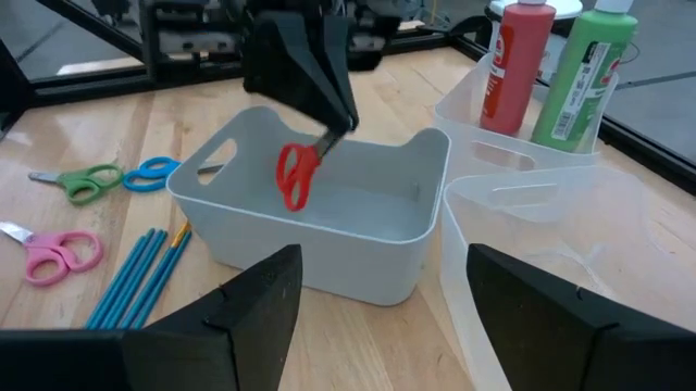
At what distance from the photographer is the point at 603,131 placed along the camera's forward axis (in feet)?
1.375

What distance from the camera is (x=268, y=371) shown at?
0.077 meters

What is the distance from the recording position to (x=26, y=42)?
308.3 cm

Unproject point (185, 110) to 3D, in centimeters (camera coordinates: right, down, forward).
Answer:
(-23.7, -12.7, 50.8)

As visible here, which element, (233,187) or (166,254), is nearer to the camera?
(166,254)

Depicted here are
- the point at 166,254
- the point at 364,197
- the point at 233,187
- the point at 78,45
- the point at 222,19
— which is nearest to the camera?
the point at 222,19

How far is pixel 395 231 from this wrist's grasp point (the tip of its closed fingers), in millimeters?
210

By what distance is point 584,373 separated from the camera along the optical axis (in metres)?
0.061

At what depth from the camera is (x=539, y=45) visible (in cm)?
35.6

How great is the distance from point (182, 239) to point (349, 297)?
16.2 cm

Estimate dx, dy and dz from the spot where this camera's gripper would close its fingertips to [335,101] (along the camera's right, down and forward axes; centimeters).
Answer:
(-1.9, -7.6, 10.0)

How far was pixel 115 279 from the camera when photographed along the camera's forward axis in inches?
11.08

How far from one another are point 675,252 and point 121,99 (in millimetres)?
698

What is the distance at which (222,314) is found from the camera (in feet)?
0.207

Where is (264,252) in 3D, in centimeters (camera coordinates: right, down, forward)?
(-6.1, 3.9, 25.4)

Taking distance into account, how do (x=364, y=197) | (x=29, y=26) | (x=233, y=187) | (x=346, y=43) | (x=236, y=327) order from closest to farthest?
(x=236, y=327), (x=346, y=43), (x=233, y=187), (x=364, y=197), (x=29, y=26)

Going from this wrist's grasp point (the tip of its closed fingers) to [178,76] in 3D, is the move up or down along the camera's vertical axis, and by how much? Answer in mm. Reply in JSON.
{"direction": "up", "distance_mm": 96}

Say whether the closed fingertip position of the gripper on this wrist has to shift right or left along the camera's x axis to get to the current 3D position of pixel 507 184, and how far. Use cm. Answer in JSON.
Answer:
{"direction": "right", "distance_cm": 10.2}

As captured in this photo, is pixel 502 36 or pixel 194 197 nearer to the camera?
pixel 194 197

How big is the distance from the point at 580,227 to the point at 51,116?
0.680m

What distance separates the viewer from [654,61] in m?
2.660

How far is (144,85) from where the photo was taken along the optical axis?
1.809 ft

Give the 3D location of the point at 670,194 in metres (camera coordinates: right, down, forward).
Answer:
(0.315, -0.003, 0.344)

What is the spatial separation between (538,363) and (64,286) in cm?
34.3

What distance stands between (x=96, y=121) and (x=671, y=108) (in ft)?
9.408

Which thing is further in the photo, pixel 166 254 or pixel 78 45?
pixel 78 45

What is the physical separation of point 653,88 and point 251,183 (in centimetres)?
298.8
